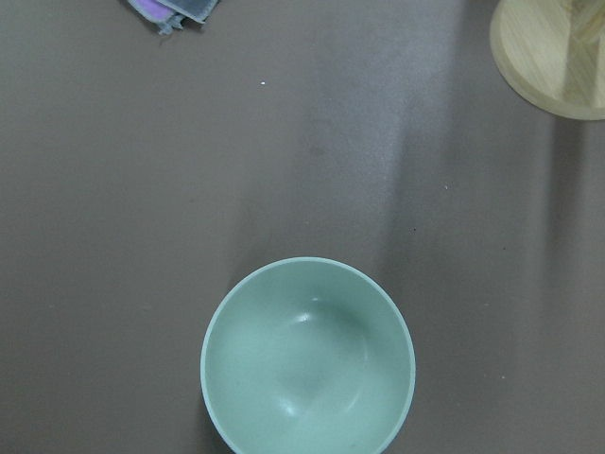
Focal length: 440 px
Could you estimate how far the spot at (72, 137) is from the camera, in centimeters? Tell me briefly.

The camera is separated from the spot at (72, 137) by 38.6 cm.

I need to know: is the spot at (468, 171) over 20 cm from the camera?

Yes

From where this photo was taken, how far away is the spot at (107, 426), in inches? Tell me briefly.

The estimated depth of the spot at (107, 426) from the camera is 12.8 in.

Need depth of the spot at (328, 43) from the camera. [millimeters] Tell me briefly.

The spot at (328, 43) is at a depth of 396 mm.

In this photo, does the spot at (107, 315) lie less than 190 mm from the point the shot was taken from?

No

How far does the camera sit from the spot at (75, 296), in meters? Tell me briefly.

The z-distance from the camera to the spot at (75, 296) is 0.351 m.

